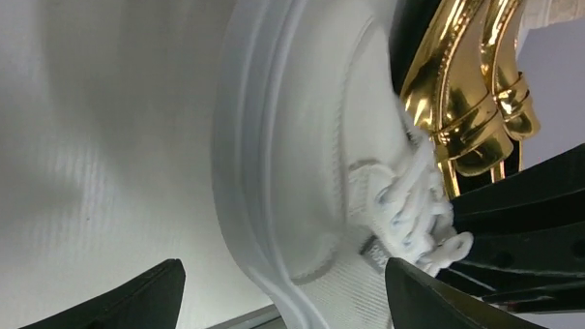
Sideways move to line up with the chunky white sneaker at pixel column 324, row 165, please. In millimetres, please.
14 mm right

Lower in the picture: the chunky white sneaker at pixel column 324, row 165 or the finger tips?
The finger tips

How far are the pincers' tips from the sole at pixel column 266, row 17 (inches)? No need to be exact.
About 3 in

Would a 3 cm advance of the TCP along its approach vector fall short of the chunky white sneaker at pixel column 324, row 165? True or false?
False

